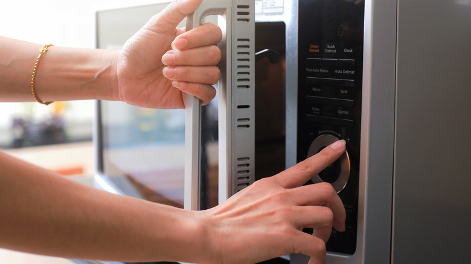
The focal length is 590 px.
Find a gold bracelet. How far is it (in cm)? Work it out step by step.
Position in the image: (34, 73)
Edges: (36, 101), (43, 46)
Size in the image = sqrt((43 - 36)**2 + (101 - 46)**2) = 55 px
True size ~ 5.9 cm
Distance = focal length * true size / size in the image = 590 * 5.9 / 55 = 63.3 cm
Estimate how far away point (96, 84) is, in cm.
62.4
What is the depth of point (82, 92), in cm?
63.2
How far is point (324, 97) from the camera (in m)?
0.477
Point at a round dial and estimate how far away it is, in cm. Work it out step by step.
Position in the image: (333, 169)
Edges: (319, 136), (342, 189)
Size in the image = sqrt((342 - 319)**2 + (189 - 136)**2) = 58 px
True size ~ 4.8 cm
Distance = focal length * true size / size in the image = 590 * 4.8 / 58 = 48.8 cm
